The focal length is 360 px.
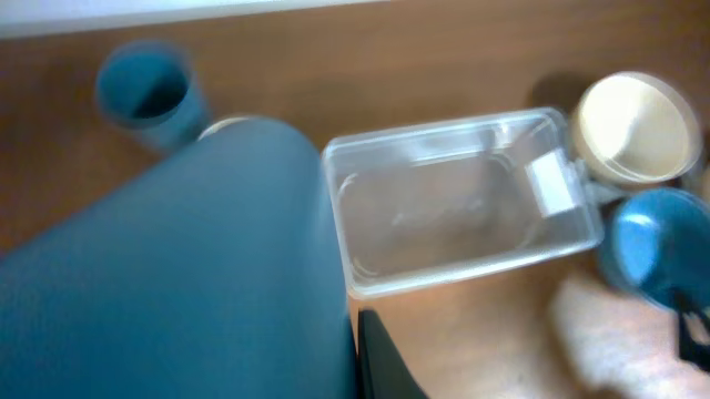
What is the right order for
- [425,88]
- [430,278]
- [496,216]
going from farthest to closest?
[425,88], [496,216], [430,278]

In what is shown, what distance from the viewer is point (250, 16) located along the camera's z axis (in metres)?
0.574

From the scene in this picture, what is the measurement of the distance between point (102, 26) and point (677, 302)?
83.4 cm

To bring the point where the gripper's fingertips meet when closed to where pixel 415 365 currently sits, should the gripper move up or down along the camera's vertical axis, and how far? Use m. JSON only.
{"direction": "down", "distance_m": 0.183}

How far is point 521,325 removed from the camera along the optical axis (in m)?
0.497

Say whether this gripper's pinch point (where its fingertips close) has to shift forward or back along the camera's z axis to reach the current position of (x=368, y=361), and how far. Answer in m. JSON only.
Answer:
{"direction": "back", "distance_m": 0.029}

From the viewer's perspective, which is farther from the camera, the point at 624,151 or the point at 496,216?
the point at 624,151

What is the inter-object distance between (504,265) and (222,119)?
1.409 ft

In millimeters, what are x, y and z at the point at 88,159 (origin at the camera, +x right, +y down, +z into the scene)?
(-371, -58, 494)

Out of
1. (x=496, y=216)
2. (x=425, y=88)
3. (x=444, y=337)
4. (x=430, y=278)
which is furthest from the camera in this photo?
(x=425, y=88)

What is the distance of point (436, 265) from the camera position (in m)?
0.505

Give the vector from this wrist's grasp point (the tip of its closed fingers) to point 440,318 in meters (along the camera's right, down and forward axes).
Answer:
(0.116, 0.127, 0.393)

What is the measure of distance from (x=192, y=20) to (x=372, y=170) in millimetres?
371

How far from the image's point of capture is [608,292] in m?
0.520

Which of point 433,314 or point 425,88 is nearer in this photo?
point 433,314

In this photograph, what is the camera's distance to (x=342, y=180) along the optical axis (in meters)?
0.521

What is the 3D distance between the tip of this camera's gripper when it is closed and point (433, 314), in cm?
42.5

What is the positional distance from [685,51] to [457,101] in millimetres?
449

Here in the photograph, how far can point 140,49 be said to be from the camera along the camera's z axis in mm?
363

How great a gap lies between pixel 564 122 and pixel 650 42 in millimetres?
253

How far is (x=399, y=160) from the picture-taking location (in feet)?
1.735

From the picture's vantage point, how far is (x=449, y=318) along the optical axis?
0.489 metres

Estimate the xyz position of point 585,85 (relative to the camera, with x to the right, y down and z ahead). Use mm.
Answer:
(387, -194, 604)

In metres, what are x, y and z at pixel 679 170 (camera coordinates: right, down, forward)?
(0.459, -0.043, 0.505)

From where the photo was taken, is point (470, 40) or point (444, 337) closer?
point (444, 337)

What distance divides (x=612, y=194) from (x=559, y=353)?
0.836 ft

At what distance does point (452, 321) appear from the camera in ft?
1.604
